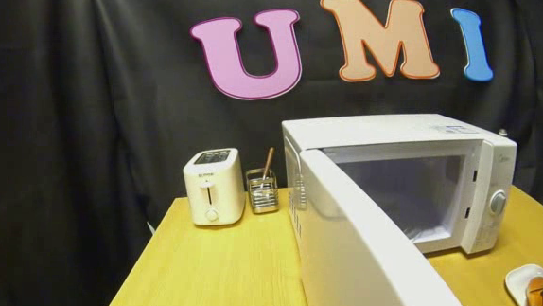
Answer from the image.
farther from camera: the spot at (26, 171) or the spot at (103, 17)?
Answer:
the spot at (103, 17)
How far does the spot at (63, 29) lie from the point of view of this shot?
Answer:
65.3 centimetres
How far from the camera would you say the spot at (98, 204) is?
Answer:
74.2 centimetres
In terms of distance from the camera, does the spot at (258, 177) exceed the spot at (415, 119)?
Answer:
yes
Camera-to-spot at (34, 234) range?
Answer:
44.5 centimetres
